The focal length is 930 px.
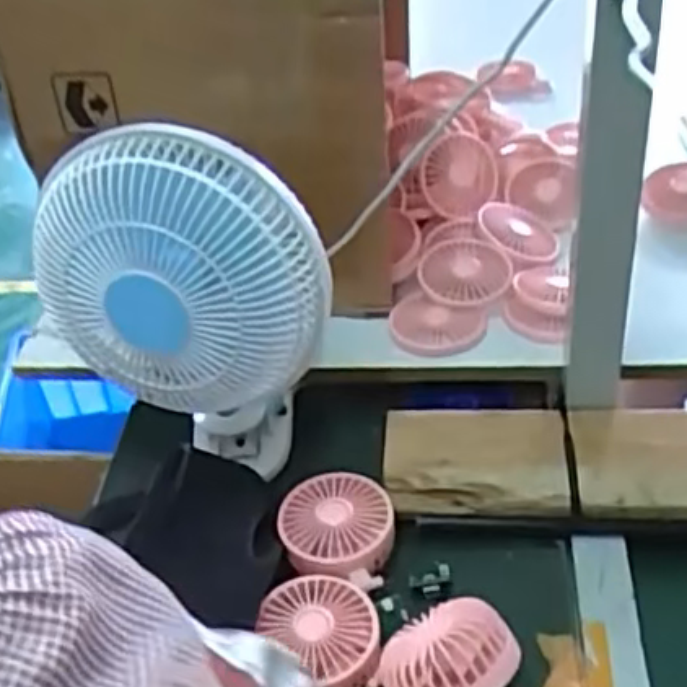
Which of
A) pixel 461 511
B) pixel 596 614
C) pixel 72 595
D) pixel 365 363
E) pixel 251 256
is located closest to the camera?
pixel 72 595

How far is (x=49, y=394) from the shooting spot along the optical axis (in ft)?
6.740

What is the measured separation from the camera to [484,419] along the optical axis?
0.795 m

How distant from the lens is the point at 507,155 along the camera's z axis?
1.117 meters

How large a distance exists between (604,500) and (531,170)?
0.481 metres

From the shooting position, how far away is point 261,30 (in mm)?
763

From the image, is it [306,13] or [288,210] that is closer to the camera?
[288,210]

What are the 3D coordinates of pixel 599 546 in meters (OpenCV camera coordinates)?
(0.196, 0.156, 0.723)

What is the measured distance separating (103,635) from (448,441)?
1.755 ft

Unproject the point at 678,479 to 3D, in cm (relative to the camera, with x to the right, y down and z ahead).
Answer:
(25.9, 10.6, 73.5)

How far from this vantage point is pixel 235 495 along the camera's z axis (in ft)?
2.455

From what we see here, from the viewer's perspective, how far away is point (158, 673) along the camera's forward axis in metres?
0.280

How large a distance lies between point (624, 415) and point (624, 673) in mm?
209

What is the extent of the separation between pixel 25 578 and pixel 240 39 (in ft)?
1.972

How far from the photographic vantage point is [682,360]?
841mm

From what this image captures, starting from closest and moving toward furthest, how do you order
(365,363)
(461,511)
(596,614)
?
(596,614) < (461,511) < (365,363)

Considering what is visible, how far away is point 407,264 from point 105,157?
39.6 cm

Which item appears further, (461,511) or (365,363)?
(365,363)

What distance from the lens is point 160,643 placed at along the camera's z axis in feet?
0.947

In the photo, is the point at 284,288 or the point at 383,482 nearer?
the point at 284,288

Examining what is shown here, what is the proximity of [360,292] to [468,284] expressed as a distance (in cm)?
10.6

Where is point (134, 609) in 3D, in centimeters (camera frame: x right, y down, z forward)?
(-6.7, 8.5, 29.2)

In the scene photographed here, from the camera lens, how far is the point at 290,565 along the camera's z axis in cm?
70.2
